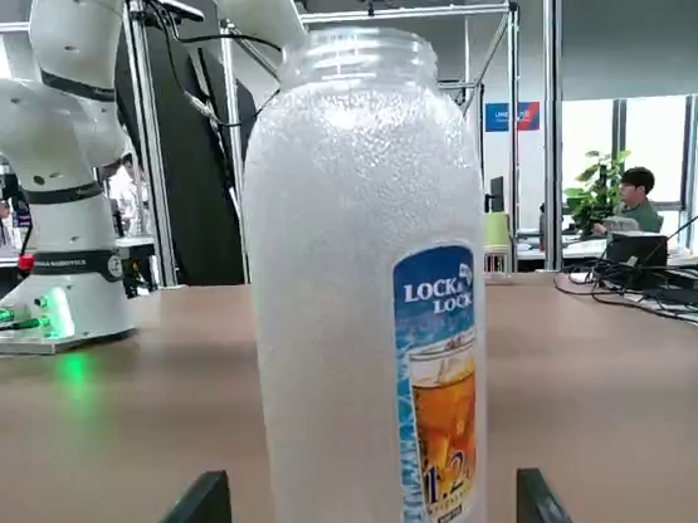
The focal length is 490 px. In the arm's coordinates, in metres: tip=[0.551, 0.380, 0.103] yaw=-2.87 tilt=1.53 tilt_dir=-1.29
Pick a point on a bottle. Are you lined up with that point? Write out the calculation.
Bottle: at (365, 195)
Where the gripper would land if lowered vertically: below the image
Error right in the image ≈ 0.000 m
Error up in the image ≈ 0.006 m
Image right, in the arm's axes = (cos(yaw), sin(yaw)) = (cos(-2.87), sin(-2.87)) = (-0.963, -0.268)
Image up, in the arm's axes = (-sin(yaw), cos(yaw)) = (0.268, -0.963)
Move = error right · image right + error up · image up = 0.000 · (-0.963, -0.268) + 0.006 · (0.268, -0.963) = (0.002, -0.006) m
New position = tip + move = (0.551, 0.380) + (0.002, -0.006) = (0.553, 0.374) m
Length of the move = √(0.002² + (-0.006)²) = 0.006 m
Lined up (within 0.02 m)? 0.006 < 0.02, so yes
